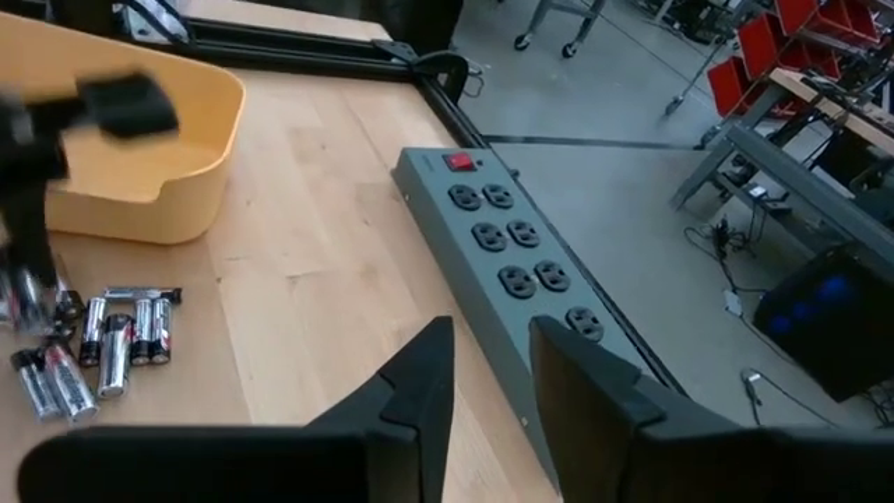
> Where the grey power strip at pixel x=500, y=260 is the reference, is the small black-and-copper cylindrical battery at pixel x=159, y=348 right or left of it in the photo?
left
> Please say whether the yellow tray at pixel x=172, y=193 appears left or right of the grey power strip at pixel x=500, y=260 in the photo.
left
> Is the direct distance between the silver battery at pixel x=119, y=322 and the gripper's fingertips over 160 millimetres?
yes
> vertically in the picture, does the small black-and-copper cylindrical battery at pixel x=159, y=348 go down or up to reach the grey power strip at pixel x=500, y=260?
up
